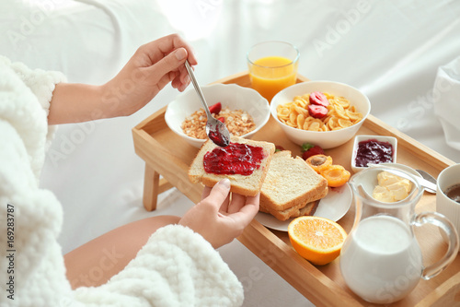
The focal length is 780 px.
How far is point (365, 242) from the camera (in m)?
0.883
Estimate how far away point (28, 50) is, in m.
1.550
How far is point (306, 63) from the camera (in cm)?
170.5
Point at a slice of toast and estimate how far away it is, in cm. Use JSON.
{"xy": [235, 179], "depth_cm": 104.6}
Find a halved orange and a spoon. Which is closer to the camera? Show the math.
Halved orange: pixel (316, 239), depth ~ 97.4 cm
Spoon: pixel (212, 122), depth ~ 113.7 cm
Comparison: 97.4 < 113.7
Closer: halved orange
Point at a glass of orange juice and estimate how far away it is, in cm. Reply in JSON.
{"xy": [272, 66], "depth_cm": 128.9}
